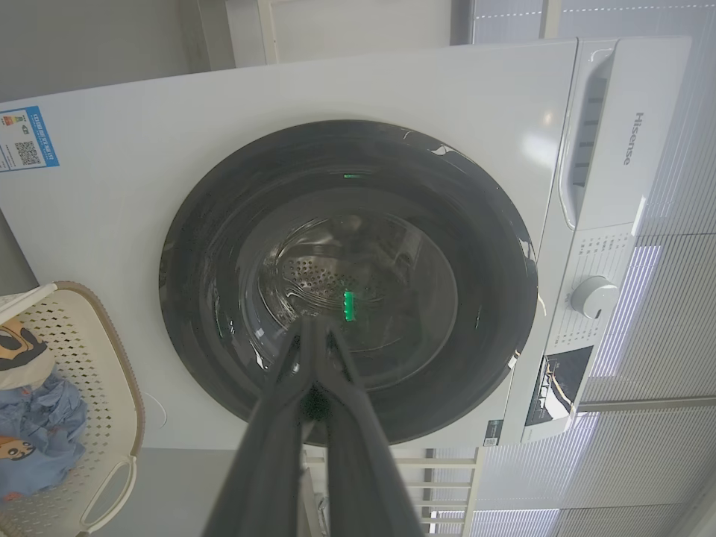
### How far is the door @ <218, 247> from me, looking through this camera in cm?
approximately 44.8 cm

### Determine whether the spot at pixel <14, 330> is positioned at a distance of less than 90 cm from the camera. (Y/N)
Y

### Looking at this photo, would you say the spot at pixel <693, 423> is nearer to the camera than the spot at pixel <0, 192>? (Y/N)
N

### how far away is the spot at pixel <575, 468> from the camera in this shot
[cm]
approximately 228.8 cm

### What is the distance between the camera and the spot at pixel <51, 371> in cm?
approximately 45.9 cm

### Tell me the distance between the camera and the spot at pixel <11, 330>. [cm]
approximately 37.5 cm

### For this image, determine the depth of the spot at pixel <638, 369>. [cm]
approximately 197.3 cm

